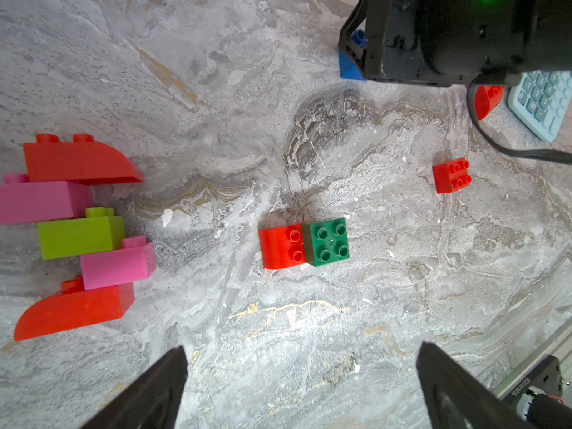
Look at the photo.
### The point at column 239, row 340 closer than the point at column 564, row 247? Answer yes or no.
Yes.

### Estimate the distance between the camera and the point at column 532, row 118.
31.7 centimeters.

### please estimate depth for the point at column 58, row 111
16.6 centimeters.

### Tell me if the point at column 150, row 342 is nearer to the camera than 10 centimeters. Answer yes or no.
No.

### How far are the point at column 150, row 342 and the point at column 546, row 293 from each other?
55.4 centimeters.

